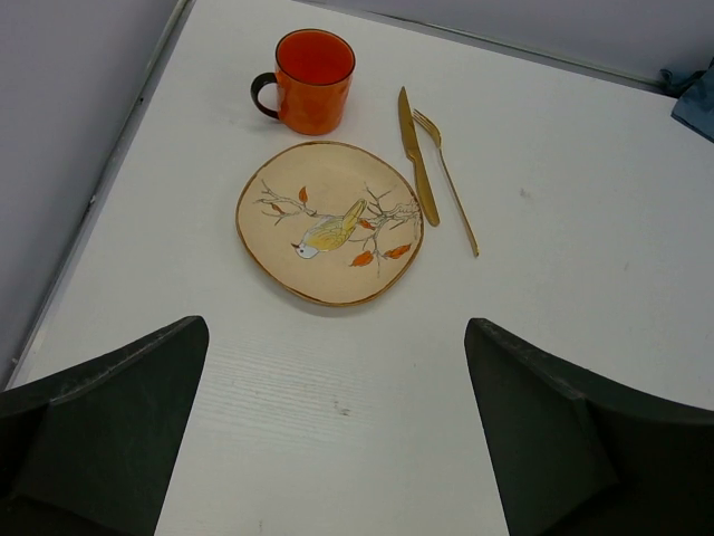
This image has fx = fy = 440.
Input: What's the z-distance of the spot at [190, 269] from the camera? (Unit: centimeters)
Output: I'd estimate 44.5 centimeters.
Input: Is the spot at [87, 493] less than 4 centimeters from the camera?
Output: Nope
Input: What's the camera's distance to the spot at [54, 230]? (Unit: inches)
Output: It's roughly 17.0 inches from the lens.
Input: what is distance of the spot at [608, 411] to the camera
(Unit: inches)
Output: Estimated at 2.7 inches.
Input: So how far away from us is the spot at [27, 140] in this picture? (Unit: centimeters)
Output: Roughly 37.4 centimeters from the viewpoint.
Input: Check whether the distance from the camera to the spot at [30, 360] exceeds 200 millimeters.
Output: Yep
